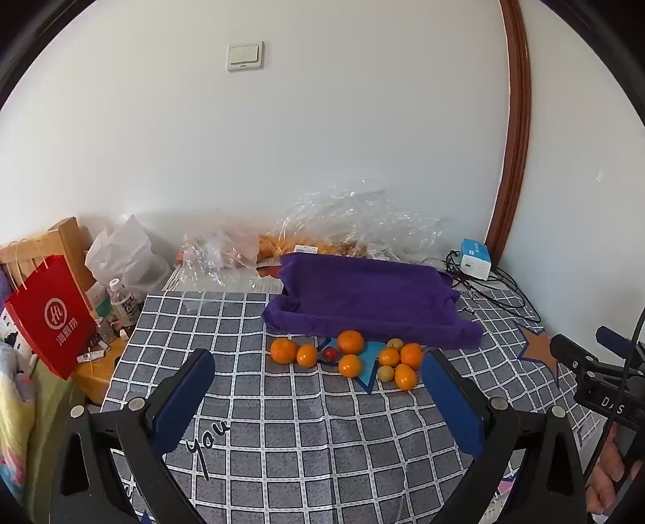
Is point (177, 409) nearer to the camera than point (478, 151), or the other way round? Tell me briefly.
Answer: Looking at point (478, 151) and point (177, 409), the camera sits closer to point (177, 409).
Compared to point (252, 355), how much farther from the lens is point (239, 162)? Tell me briefly.
Answer: Measured from the camera, point (239, 162) sits behind point (252, 355) by 19.7 cm.
Which of point (484, 241) and point (168, 152) is at the greater distance from the camera? Tell me briefly.
Answer: Depth comparison of point (484, 241) and point (168, 152): the farther is point (484, 241).
Quick sanity check: point (147, 245) more than 100 cm out from the camera? Write 1 for yes and 0 for no.
Answer: 0
How far is point (168, 152) located from point (478, 151)? Tell me briefly.
Answer: Measured in 3D, the distance from point (168, 152) to point (478, 151) is 87.7 cm.
Determine the distance from point (147, 245) to point (484, 241). Tell me briefly.
Answer: The 3D distance between point (147, 245) and point (484, 241) comes to 104.0 cm.
Estimate, in the real 3D scene, the distance from point (239, 162) to point (252, 355). Tell me briefly.
Answer: The direct distance between point (239, 162) and point (252, 355) works out to 46.3 cm.
